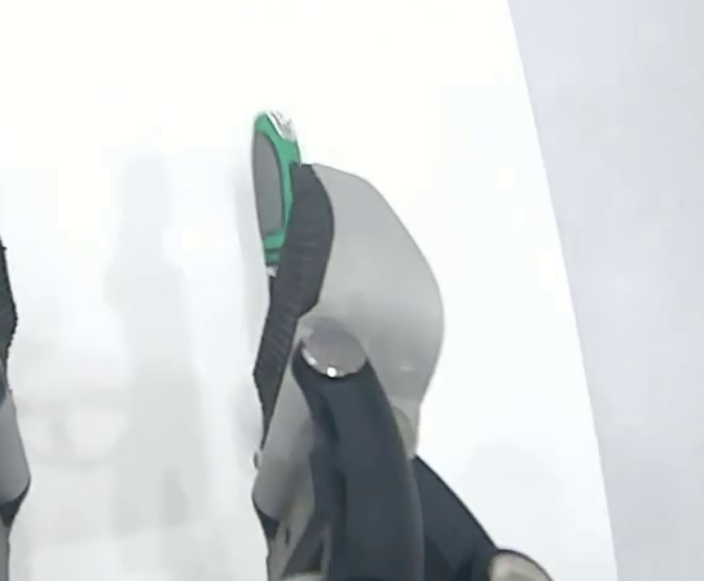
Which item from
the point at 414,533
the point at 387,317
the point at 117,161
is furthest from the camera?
the point at 117,161

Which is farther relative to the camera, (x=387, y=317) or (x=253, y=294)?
(x=253, y=294)

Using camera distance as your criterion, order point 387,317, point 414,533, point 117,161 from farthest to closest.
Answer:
point 117,161, point 387,317, point 414,533

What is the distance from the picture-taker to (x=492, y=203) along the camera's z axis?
367mm

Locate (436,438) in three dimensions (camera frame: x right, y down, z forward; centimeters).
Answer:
(3.9, 7.9, 37.0)

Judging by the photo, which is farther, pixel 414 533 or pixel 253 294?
pixel 253 294

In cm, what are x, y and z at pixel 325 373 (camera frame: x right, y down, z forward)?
(-0.5, 1.3, 9.4)

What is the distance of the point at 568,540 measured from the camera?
37.8 cm

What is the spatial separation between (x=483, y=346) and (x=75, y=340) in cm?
22.4

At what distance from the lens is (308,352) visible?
9.7cm

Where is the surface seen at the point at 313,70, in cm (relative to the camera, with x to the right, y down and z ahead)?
(-2.1, -11.9, 35.2)

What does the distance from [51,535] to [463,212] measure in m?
0.29

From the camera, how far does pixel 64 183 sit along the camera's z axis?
1.117ft

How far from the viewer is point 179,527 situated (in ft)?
1.18

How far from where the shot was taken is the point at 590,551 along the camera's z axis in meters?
0.38

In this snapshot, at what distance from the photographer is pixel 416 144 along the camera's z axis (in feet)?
1.18

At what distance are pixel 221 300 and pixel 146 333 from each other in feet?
0.15

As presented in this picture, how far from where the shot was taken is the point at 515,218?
1.208ft

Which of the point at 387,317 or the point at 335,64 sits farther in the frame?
the point at 335,64

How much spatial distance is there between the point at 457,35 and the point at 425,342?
11.51 inches

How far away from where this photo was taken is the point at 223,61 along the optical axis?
34.7 cm

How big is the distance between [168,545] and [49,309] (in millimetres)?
146
